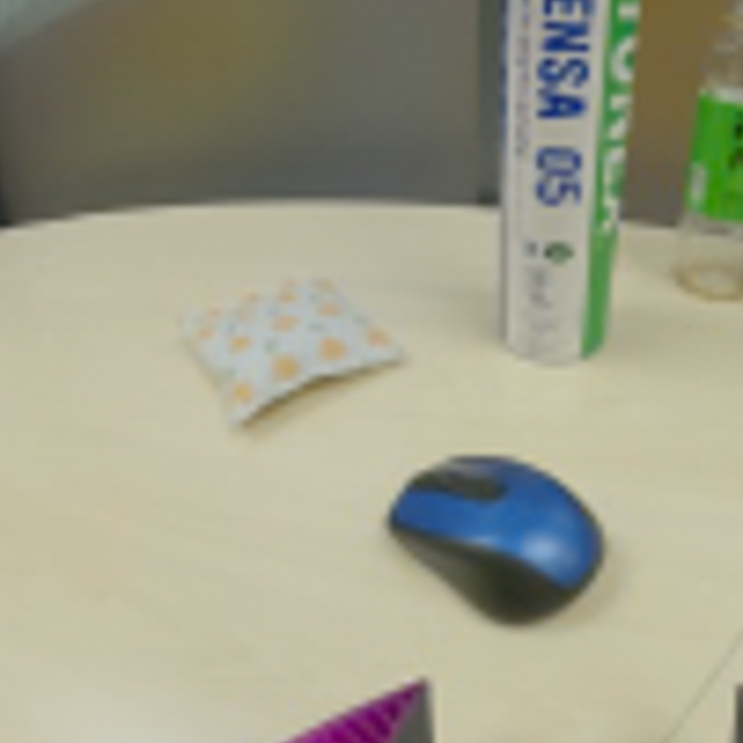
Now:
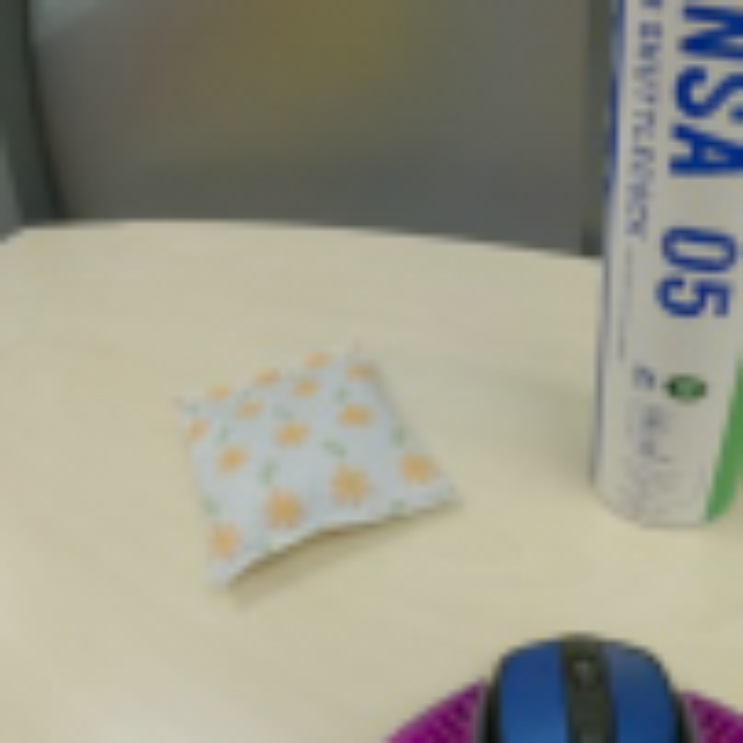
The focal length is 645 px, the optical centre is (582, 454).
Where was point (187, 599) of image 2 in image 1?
[211, 444]
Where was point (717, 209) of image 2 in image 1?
[567, 136]
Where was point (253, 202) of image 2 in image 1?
[192, 194]
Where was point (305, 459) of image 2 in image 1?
[297, 336]
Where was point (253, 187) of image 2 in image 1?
[192, 180]
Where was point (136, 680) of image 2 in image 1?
[174, 502]
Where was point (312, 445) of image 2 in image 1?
[301, 327]
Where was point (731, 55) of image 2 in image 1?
[570, 48]
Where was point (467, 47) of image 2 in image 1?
[379, 50]
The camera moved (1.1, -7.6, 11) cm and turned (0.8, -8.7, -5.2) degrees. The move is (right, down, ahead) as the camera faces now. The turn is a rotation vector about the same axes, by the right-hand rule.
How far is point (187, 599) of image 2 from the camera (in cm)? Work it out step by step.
In image 1: (211, 444)
Lens distortion: too large to triangulate
Estimated depth ≈ 22.3 cm
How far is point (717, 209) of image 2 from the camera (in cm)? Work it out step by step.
In image 1: (567, 136)
Lens distortion: too large to triangulate
Estimated depth ≈ 16.9 cm
